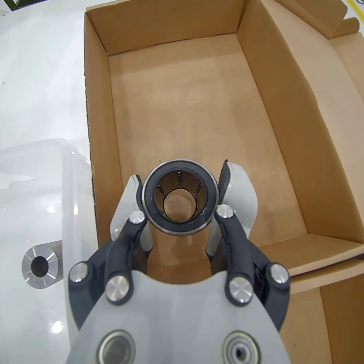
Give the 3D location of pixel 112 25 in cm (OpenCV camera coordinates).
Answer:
(-9.3, -20.5, 20.0)

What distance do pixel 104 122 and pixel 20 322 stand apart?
0.841 feet

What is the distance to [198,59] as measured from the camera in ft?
0.753

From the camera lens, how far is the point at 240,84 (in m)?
0.220

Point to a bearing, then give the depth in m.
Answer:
[147,199], 0.107 m

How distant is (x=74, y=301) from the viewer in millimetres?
63

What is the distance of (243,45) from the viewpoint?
22.4 cm

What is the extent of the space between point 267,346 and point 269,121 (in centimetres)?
22.4

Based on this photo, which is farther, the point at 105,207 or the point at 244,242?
the point at 105,207

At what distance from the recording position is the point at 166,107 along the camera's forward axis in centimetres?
21.7

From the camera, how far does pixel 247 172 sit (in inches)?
7.72

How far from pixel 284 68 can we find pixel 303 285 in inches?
8.16

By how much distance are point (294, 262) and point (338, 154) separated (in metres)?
0.100

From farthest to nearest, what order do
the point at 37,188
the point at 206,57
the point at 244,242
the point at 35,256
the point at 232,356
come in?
the point at 206,57 → the point at 37,188 → the point at 35,256 → the point at 244,242 → the point at 232,356

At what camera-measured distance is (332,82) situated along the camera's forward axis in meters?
0.180

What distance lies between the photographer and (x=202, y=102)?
0.216 meters

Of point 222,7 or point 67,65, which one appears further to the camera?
point 67,65

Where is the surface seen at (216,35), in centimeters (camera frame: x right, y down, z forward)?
(5.2, -22.6, 23.7)
